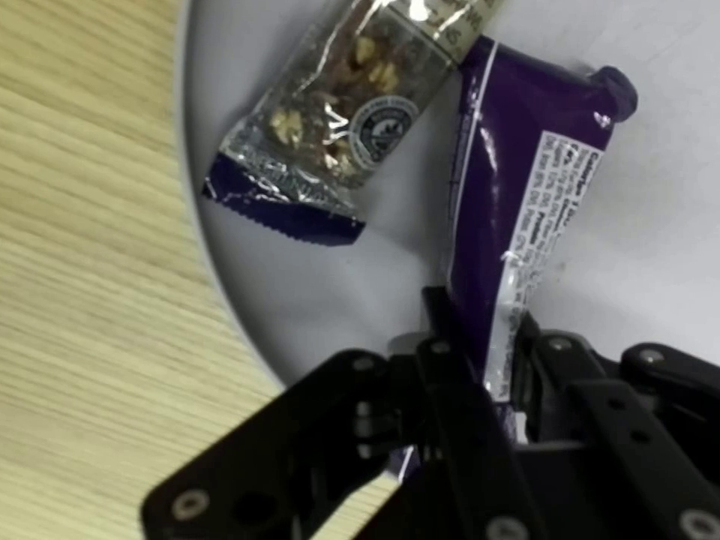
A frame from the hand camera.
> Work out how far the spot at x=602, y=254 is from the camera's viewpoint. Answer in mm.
Roughly 173 mm.
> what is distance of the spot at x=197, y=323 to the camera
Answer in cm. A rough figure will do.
Roughly 19 cm.
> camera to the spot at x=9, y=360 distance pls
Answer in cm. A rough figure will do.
Roughly 19 cm.
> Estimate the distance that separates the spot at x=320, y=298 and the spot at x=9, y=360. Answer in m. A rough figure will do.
Roughly 0.11 m.
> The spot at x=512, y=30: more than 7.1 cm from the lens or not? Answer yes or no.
Yes.
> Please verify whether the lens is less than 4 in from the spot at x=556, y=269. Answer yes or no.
No.
